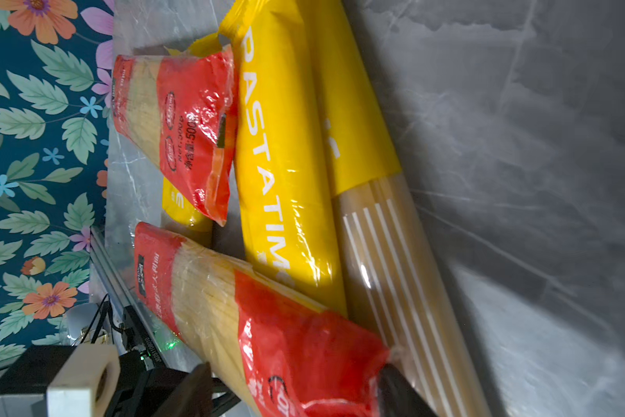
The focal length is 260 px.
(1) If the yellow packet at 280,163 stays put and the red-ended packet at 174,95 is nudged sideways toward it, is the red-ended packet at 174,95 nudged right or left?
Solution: right
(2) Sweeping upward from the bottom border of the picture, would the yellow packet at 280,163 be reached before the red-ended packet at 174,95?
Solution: yes
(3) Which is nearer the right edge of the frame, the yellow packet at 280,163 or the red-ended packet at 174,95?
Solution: the yellow packet
